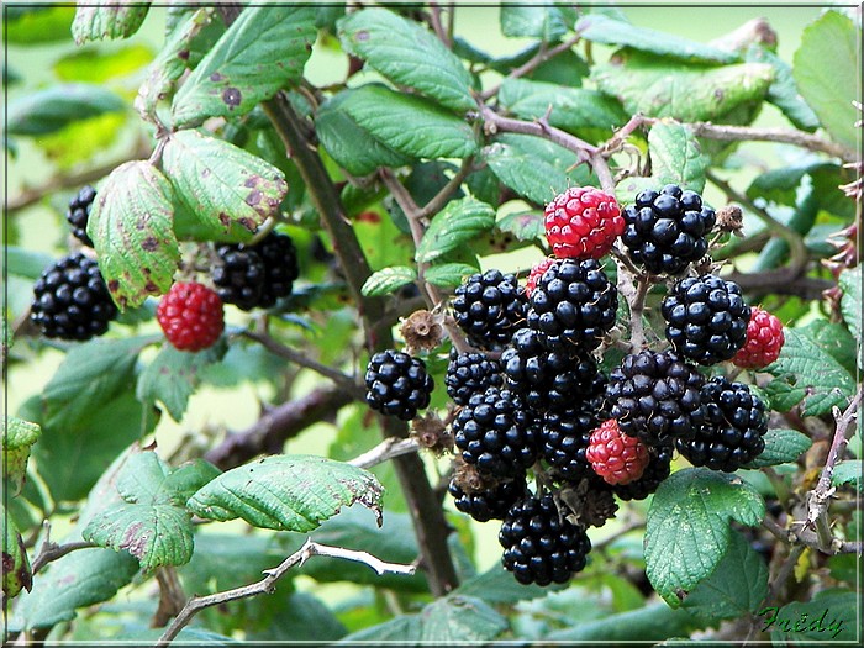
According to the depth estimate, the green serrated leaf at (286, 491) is 335 millimeters from the camera.
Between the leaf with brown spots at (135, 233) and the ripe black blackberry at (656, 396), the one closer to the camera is the ripe black blackberry.
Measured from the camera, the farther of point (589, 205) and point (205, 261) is point (205, 261).
